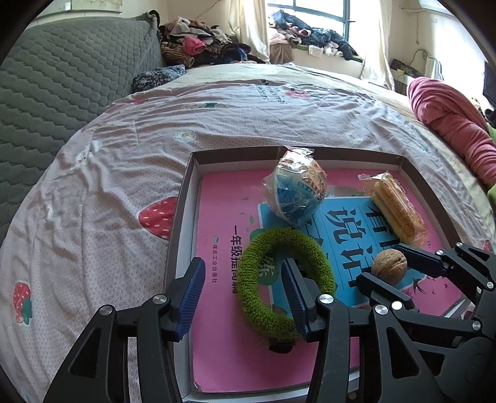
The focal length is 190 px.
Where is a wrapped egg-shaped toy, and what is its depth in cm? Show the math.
Position in the image: (294, 193)
Opposite edges: (274, 168), (322, 201)
Size in pixels = sqrt((322 - 274)^2 + (201 - 168)^2) = 58 px
True size: about 4.7 cm
Depth = focal length * true size / size in pixels = 190 * 4.7 / 58 = 15.4 cm
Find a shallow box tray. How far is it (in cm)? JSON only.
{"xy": [186, 198], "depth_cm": 16.6}
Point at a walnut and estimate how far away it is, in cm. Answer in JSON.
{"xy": [389, 266], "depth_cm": 11.3}
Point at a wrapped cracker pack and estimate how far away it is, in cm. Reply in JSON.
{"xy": [396, 208], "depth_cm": 15.1}
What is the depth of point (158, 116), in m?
0.341
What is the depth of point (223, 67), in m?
0.907
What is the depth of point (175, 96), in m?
0.437
